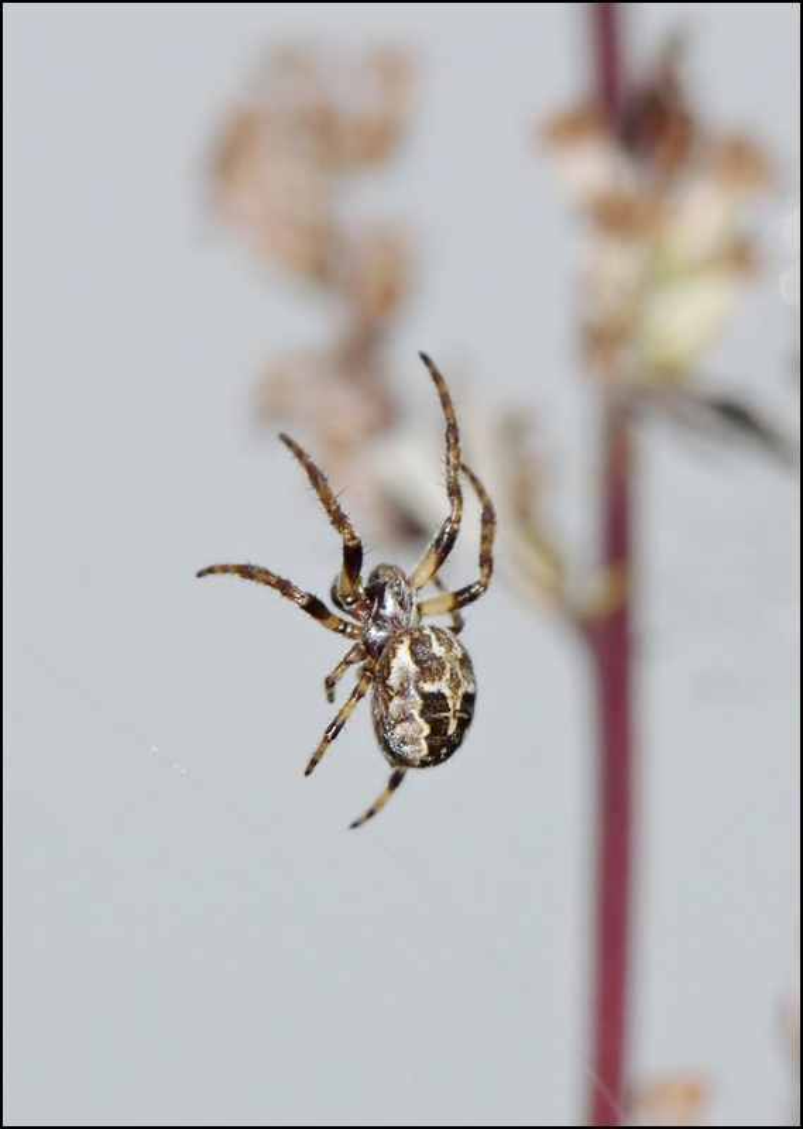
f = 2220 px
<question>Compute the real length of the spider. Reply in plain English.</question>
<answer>around 2 centimeters</answer>
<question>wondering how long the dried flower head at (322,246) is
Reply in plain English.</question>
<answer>2 centimeters.</answer>
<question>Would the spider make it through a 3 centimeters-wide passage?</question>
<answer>yes</answer>
